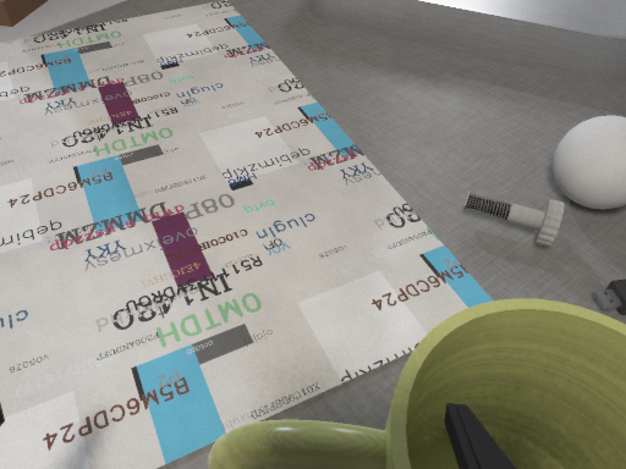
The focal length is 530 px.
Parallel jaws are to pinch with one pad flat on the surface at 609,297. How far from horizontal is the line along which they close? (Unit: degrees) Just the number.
87

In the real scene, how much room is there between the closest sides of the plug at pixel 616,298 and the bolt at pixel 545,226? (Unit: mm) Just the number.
24

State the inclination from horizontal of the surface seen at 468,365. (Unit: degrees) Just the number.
89

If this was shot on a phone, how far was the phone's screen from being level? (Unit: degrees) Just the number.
43

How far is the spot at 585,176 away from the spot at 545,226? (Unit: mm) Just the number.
29

